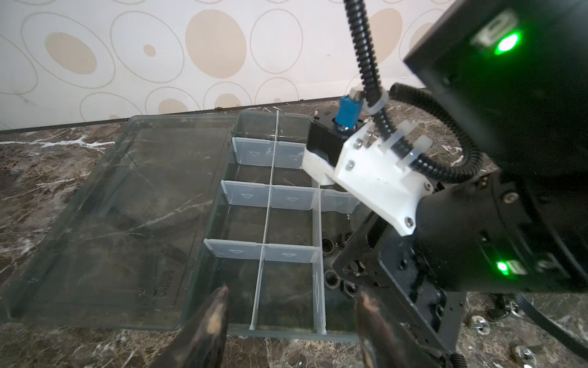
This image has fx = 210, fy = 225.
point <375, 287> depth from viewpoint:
127 mm
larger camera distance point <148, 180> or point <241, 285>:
point <148, 180>
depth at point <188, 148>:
362 mm
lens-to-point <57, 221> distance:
273 mm
